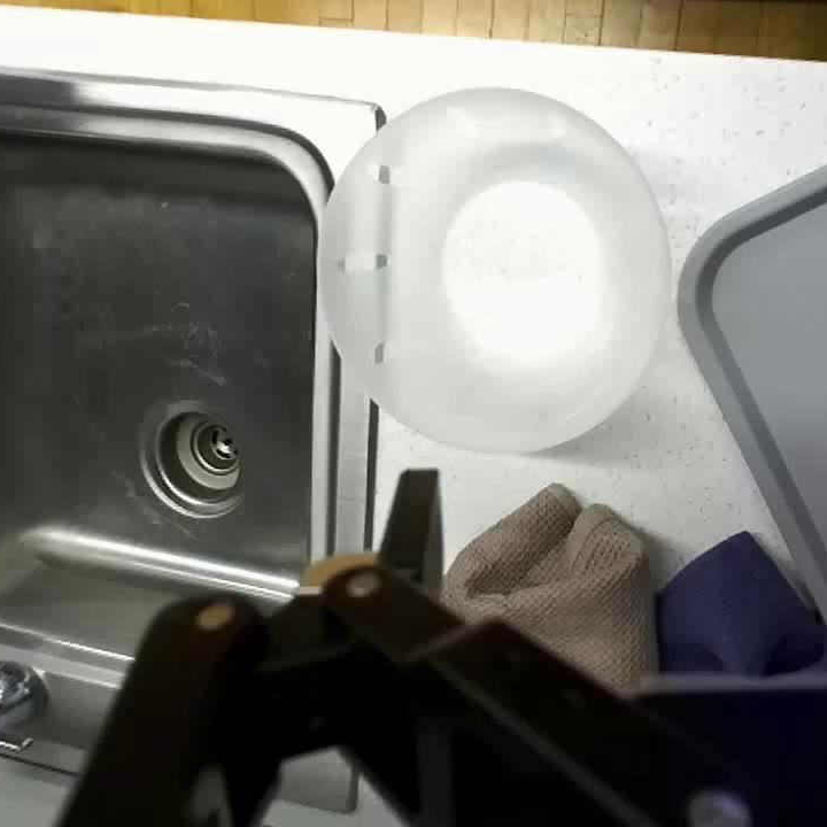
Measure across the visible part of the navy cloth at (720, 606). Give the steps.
True size ≈ 9.8 cm
Opposite edges: (656, 610), (806, 601)
Size in the image = sqrt((806 - 656)^2 + (610 - 601)^2) = 150 px
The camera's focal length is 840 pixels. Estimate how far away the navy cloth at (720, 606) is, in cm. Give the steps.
Distance = focal length * true size / size in the image = 840 * 9.8 / 150 = 54.9 cm
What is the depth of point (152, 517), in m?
0.814
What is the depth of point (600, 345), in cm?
53.1
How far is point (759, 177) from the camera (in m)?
0.497
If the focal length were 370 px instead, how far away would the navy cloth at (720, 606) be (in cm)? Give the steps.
Distance = focal length * true size / size in the image = 370 * 9.8 / 150 = 24.2 cm
